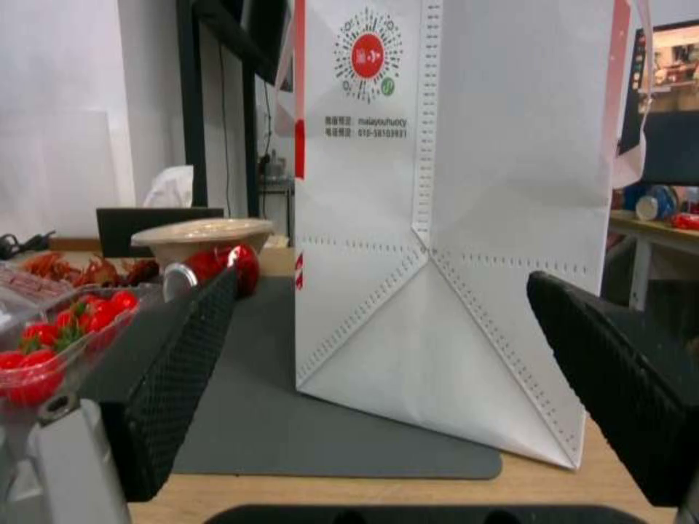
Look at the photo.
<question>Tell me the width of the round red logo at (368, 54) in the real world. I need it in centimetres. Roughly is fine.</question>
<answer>The round red logo at (368, 54): about 2cm.</answer>
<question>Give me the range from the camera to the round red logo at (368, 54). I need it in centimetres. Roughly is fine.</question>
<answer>23cm.</answer>
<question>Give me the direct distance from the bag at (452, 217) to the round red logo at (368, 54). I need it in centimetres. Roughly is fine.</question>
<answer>Roughly 10cm in a straight line.</answer>
